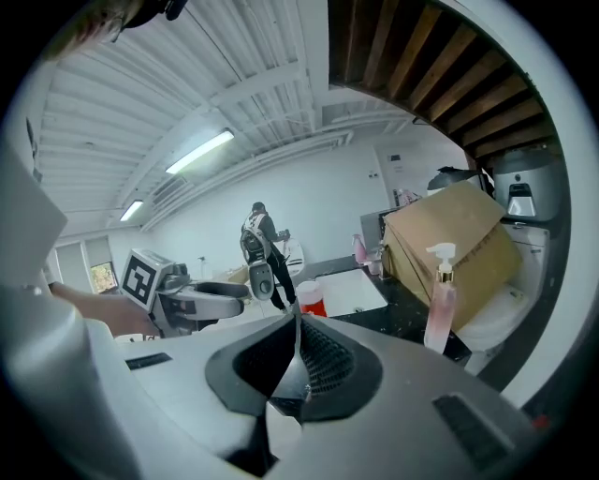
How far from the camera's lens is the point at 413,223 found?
39.7 centimetres

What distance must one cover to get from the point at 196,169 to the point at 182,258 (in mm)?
2410

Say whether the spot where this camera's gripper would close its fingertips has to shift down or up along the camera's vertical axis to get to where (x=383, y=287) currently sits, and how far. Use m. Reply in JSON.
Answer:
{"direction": "down", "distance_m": 0.150}

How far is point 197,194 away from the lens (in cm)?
268.5

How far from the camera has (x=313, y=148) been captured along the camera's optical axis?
2.382 metres

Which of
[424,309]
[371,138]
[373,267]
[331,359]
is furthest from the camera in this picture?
[371,138]

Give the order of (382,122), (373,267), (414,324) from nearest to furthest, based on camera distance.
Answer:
(414,324) → (373,267) → (382,122)

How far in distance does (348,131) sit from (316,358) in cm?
287.1

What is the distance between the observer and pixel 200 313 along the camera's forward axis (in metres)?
0.151

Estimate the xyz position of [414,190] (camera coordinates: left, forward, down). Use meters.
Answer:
(-2.417, 2.400, -1.095)

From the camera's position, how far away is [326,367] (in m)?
0.067

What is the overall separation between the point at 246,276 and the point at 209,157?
95.68 inches

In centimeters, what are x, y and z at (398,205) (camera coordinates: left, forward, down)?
(-201.8, 250.0, -75.5)

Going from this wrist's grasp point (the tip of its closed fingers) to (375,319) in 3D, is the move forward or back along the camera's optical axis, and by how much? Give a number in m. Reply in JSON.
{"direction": "forward", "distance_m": 0.294}

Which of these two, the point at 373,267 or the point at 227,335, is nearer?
the point at 227,335

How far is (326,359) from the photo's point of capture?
6.8 centimetres

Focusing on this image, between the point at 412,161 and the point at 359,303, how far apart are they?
3.427 m

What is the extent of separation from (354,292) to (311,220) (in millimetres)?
2182

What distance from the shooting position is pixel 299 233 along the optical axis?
275.7 cm

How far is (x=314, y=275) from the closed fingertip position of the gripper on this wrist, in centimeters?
84.9

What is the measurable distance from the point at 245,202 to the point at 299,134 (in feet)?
5.607

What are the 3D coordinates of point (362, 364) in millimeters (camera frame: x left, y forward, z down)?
(-26, 44, 50)

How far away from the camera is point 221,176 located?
245.4 centimetres

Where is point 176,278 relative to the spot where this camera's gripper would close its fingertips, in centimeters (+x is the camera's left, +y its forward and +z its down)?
(18.2, 6.6, 0.3)

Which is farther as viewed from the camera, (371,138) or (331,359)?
(371,138)

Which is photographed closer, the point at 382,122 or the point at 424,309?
the point at 424,309

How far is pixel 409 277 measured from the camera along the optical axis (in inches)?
17.89
